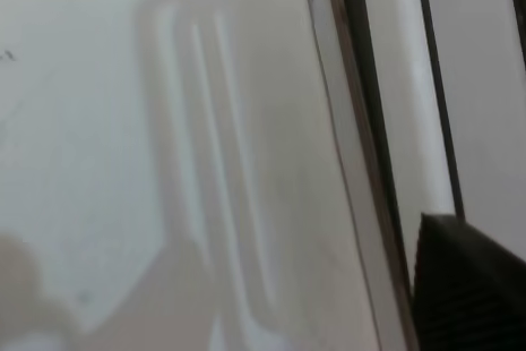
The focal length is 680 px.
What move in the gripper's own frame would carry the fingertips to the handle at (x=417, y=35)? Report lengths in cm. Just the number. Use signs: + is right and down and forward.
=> [4.2, -3.4, 2.3]
